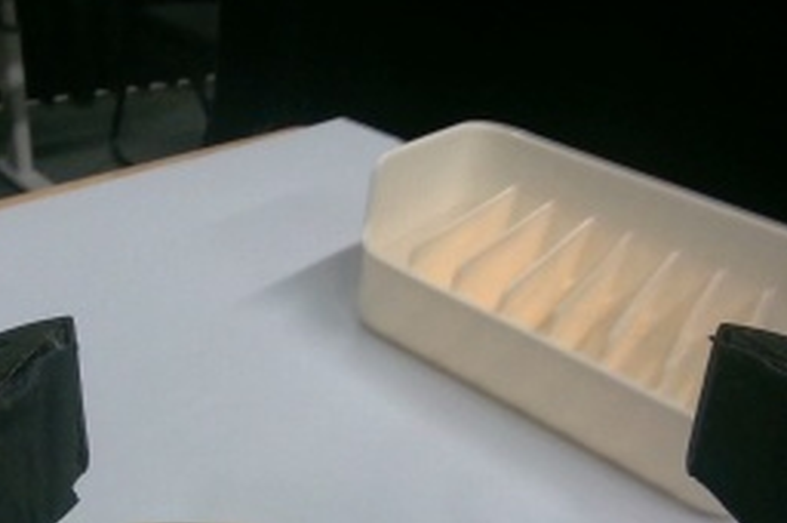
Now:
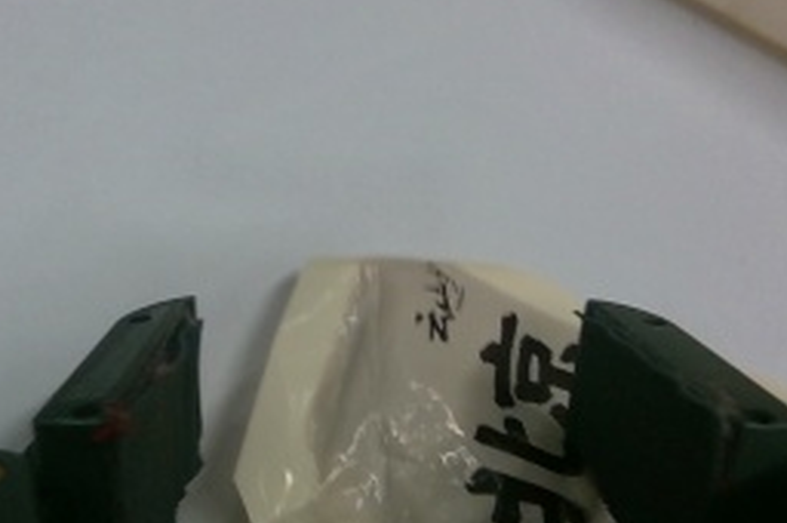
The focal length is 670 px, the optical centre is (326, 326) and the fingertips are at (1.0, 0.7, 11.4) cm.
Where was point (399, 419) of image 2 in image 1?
out of view
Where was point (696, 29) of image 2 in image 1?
[418, 369]
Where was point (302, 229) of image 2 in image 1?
[126, 509]
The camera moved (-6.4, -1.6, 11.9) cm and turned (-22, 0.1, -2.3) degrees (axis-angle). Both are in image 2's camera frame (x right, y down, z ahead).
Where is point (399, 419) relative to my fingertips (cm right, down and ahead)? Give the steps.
Match in image 1: out of view, so can't triangulate
Estimated depth ~ 10.0 cm
Right of the camera = (x - centre x) * depth / focal length = (399 - 326) * 10.0 / 670 = 1.1 cm
Down from the camera = (y - centre y) * depth / focal length = (419 - 326) * 10.0 / 670 = 1.4 cm
From the fingertips = (right, down, depth) - fingertips = (1.1, 1.4, 10.0) - (1.0, 0.7, 11.4) = (0.1, 0.7, -1.4) cm
Would the fingertips close on that exact spot? yes
